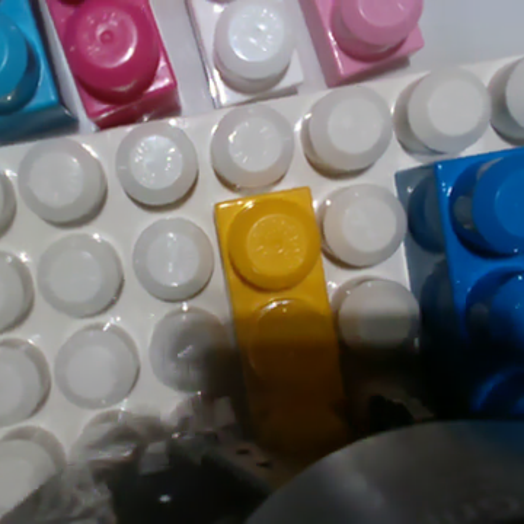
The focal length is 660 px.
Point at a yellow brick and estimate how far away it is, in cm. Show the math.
Position in the image: (267, 223)
Opposite edges: (261, 195), (306, 456)
Apparent size = √((306 − 261)² + (456 − 195)²) = 265 px
Real size ≈ 8.5 cm
Distance from the camera = focal length × real size / apparent size = 660 × 8.5 / 265 = 21.2 cm
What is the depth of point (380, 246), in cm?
21.9
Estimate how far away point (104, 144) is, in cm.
22.2
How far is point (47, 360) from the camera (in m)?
0.226
